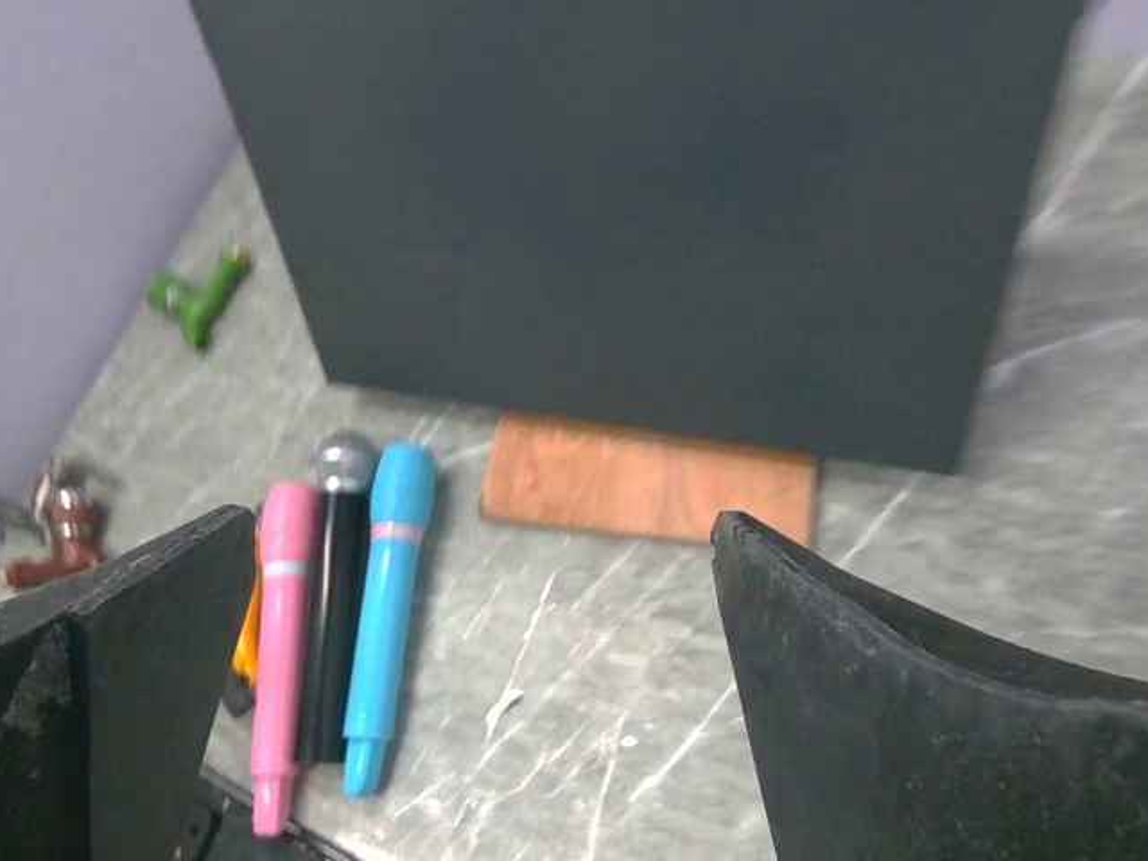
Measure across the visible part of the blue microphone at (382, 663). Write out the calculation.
Physical size ≈ 23.6 cm
Endpoints: (366, 797), (409, 441)
Size in the image = sqrt((409 - 366)^2 + (797 - 441)^2) = 359 px
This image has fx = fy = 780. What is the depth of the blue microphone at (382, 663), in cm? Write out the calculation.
Depth = focal length * physical size / size in the image = 780 * 23.6 / 359 = 51.3 cm
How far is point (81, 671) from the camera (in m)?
0.090
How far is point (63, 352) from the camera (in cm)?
75.5
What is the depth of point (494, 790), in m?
0.484
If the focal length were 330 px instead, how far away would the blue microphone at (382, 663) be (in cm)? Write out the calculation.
Depth = focal length * physical size / size in the image = 330 * 23.6 / 359 = 21.7 cm
